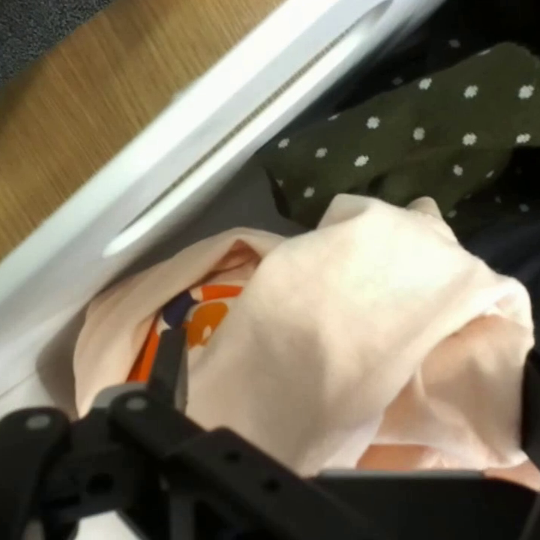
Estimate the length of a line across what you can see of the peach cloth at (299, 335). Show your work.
Physical span: about 15.1 cm
Opposite edges: (78, 342), (532, 328)
Span in pixels = sqrt((532 - 78)^2 + (342 - 328)^2) = 454 px
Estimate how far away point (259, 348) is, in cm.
14.9
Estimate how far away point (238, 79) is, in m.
0.099
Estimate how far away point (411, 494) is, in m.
0.091
